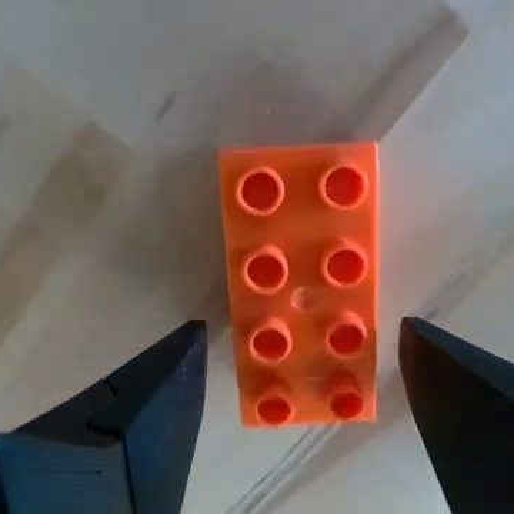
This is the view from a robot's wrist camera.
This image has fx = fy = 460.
estimated width of the orange eight-stud block (millimeters): 31
the orange eight-stud block camera depth (millimeters): 97
the orange eight-stud block size along longest axis (millimeters): 62
